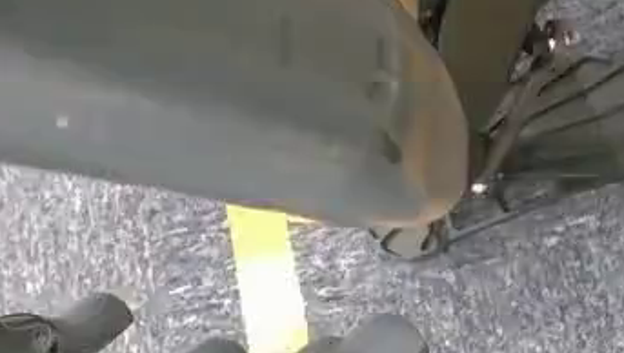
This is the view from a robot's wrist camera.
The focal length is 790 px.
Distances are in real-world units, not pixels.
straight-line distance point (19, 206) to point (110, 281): 17.9 centimetres
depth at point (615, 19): 67.3 centimetres
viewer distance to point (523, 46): 43.8 centimetres
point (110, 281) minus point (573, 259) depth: 20.5 centimetres
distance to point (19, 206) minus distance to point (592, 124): 28.5 centimetres
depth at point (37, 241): 91.5 centimetres
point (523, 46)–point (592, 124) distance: 24.3 centimetres
